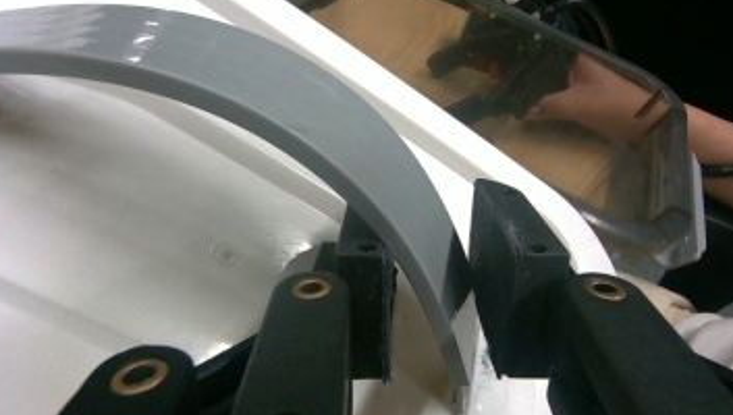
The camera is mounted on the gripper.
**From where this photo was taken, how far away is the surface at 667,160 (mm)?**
245

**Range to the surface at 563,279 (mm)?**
74

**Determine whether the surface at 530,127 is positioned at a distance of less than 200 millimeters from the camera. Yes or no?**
No.

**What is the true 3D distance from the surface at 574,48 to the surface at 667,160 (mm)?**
97

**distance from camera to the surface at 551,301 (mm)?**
75

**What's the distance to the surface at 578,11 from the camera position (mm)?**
354

